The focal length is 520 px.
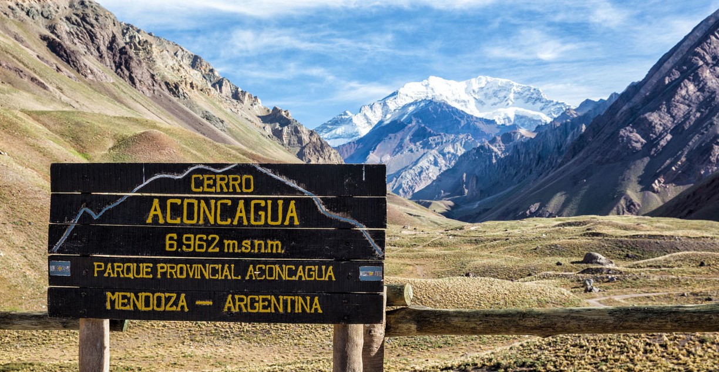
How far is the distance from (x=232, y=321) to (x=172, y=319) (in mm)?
1006

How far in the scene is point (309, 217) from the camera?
7.86 meters

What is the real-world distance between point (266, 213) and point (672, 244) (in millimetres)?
81066

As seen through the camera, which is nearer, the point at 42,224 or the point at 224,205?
the point at 224,205

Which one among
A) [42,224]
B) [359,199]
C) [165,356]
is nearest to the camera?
[359,199]

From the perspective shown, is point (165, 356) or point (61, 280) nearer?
point (61, 280)

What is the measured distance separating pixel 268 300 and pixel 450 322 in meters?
3.15

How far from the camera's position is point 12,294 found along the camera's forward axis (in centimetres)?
3045

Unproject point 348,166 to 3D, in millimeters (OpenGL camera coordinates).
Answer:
(-170, 288, -7719)

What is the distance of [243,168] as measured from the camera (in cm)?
789

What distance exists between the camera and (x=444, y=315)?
891 cm

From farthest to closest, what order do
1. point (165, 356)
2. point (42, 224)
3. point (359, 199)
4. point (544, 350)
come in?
point (42, 224)
point (165, 356)
point (544, 350)
point (359, 199)

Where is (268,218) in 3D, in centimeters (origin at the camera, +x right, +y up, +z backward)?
(-138, -49, -786)

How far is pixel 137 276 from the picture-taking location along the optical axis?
26.4ft

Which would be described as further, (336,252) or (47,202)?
(47,202)

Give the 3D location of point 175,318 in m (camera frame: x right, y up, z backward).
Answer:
(-2.84, -2.05, -8.04)

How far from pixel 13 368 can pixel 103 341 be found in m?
10.2

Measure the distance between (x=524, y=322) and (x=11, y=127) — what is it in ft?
239

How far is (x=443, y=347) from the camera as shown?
25047 mm

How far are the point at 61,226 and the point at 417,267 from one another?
6121 cm

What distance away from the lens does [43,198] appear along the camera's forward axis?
4516cm

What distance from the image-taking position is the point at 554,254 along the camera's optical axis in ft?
241

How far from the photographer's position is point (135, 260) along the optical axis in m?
8.06
